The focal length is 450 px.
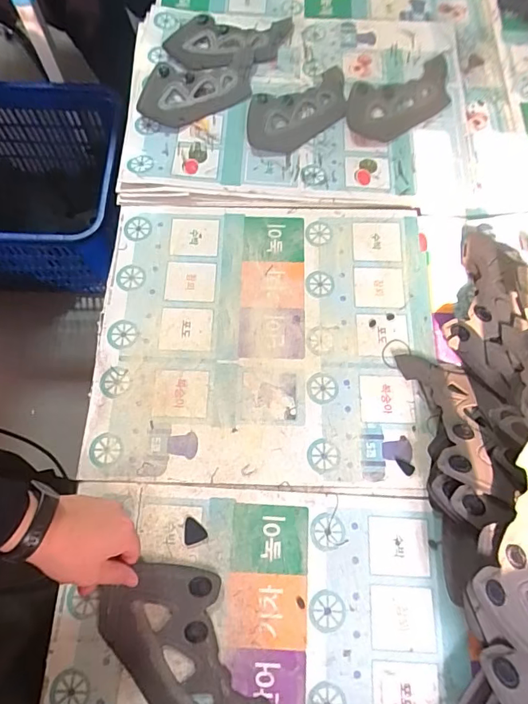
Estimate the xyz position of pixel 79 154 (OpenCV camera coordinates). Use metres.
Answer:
(-0.610, -0.656, 1.499)

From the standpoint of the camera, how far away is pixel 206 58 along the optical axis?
80.1 centimetres

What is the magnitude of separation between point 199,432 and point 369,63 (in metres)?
0.713

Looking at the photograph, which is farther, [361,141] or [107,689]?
[361,141]

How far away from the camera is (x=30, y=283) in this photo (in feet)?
4.631

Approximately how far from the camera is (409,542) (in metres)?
0.519

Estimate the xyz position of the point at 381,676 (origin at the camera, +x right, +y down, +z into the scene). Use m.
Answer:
(0.122, 0.338, 0.471)

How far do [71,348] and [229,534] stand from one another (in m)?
1.078

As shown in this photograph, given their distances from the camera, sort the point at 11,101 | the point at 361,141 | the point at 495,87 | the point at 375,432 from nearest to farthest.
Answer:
the point at 375,432
the point at 361,141
the point at 495,87
the point at 11,101

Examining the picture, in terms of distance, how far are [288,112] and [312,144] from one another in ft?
0.270

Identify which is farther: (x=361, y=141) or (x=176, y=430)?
(x=361, y=141)

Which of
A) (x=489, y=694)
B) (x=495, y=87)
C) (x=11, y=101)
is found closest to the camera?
(x=489, y=694)

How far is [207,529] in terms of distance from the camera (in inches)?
20.27

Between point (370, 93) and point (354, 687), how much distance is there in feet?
2.797

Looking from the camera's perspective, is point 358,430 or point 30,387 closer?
point 358,430

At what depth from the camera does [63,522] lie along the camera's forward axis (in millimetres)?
407

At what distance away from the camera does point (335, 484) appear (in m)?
0.537

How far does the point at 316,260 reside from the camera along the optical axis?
25.37 inches

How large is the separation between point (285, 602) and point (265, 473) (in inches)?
5.43

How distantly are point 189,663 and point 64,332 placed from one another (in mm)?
1174

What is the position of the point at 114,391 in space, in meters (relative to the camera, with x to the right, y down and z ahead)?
(-0.188, 0.050, 0.568)

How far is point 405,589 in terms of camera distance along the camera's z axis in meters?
0.501

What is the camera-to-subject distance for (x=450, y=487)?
0.486 metres
